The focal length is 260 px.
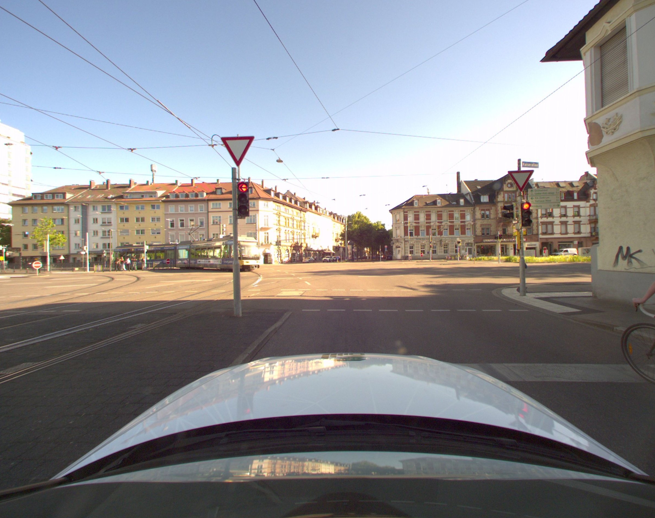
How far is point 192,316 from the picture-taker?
6.48 m

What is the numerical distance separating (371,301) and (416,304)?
4.49 feet

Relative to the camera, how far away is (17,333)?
17.9 ft

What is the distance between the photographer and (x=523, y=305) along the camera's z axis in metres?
7.31

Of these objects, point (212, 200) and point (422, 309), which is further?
point (212, 200)

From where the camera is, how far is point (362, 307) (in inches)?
290

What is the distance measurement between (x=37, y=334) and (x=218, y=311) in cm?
318

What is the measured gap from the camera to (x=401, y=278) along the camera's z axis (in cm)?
1489

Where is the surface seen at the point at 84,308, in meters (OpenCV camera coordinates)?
(-7.02, 1.41, 8.07)

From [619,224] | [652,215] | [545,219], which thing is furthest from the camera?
[545,219]

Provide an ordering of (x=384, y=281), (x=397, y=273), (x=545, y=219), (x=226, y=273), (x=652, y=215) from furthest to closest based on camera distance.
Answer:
(x=545, y=219) > (x=226, y=273) > (x=397, y=273) > (x=384, y=281) > (x=652, y=215)

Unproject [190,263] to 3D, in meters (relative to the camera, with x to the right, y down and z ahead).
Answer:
(-16.39, 0.53, 32.65)

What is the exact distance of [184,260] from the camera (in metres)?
33.4

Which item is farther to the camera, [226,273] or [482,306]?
[226,273]

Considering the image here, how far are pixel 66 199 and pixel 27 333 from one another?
78517 mm

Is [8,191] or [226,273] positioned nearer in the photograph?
[226,273]

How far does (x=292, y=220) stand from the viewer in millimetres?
70181

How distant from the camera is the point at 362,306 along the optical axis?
24.8 ft

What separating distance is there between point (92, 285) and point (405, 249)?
51153 millimetres

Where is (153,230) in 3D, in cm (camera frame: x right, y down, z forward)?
(-3833, -619, 6031)

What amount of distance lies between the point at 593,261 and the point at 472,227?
54.3 metres

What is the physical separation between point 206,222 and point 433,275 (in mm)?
55277

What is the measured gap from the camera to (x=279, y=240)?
5902cm
